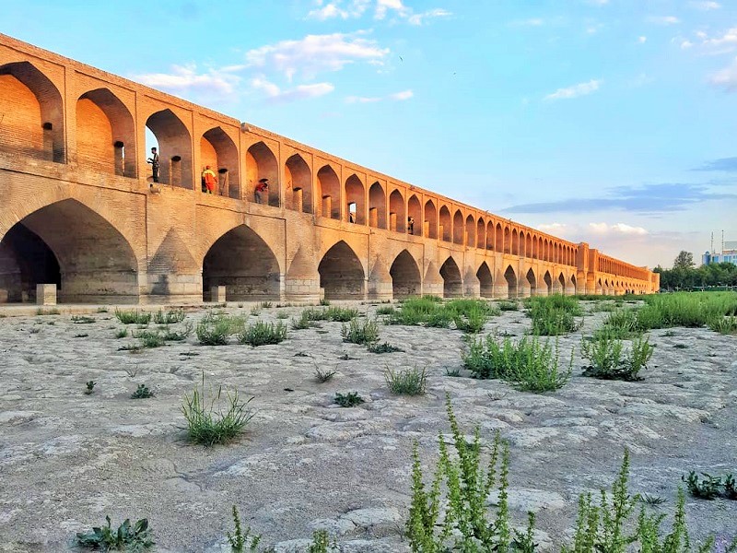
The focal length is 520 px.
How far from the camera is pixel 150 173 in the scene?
18422 mm

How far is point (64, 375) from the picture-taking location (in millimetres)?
4043

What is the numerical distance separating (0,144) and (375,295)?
14.7m

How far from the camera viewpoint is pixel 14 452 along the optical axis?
7.36 ft

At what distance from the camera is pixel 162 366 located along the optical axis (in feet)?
14.4

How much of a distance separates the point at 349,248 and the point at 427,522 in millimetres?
21444

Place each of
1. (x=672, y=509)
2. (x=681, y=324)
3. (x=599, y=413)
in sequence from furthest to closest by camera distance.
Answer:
(x=681, y=324), (x=599, y=413), (x=672, y=509)

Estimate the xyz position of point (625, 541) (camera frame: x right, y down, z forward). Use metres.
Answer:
(0.61, 0.62, 1.22)

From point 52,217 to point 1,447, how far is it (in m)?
14.3

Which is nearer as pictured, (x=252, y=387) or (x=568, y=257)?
(x=252, y=387)

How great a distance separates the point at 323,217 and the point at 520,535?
20.0 m

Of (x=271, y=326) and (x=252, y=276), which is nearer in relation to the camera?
(x=271, y=326)

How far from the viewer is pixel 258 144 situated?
61.2 ft

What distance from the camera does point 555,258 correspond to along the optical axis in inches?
1919

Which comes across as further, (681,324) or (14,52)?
(14,52)

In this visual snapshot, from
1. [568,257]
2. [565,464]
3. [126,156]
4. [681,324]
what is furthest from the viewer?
[568,257]

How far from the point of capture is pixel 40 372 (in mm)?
4121

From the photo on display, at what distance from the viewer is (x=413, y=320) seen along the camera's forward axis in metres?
8.45

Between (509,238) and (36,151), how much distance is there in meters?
32.0

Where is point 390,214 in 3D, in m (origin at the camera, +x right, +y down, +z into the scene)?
(1.10, -3.16, 26.44)

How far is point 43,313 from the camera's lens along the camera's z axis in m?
10.9

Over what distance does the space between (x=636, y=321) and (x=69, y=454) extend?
25.0 ft

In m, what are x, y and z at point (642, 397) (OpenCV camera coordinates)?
(1.76, 0.78, 3.33)
